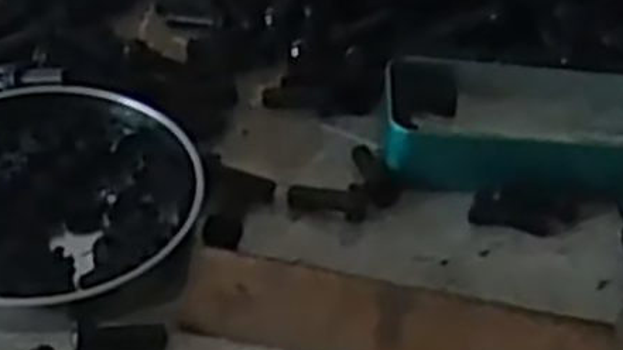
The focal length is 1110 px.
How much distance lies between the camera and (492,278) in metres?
0.527

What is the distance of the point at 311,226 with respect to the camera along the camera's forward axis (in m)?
0.540

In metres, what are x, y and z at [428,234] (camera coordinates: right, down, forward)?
(0.058, 0.029, 0.546)

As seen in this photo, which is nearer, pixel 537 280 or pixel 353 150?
pixel 537 280

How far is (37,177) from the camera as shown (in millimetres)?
531

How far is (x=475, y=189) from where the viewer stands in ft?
1.818

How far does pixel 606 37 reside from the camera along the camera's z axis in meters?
0.634

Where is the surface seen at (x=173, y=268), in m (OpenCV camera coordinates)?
(-0.062, 0.042, 0.499)

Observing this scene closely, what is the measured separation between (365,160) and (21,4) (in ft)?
0.757

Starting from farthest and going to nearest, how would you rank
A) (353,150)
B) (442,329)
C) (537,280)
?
(353,150), (537,280), (442,329)

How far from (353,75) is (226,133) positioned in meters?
0.090

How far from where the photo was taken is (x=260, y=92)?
61.5 cm

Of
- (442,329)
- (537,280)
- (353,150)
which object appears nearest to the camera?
(442,329)

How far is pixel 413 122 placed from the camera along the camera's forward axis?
583 millimetres

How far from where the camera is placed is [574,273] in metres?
0.532

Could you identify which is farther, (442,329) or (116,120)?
(116,120)

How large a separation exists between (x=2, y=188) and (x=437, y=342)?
213mm

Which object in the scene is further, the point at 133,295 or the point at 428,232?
the point at 428,232

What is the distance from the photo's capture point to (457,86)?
60.4 cm

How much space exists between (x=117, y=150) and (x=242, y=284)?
0.371 feet

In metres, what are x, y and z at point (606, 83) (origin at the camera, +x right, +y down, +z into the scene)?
(0.164, -0.051, 0.612)

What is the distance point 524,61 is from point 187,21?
202mm

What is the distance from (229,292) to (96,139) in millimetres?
121
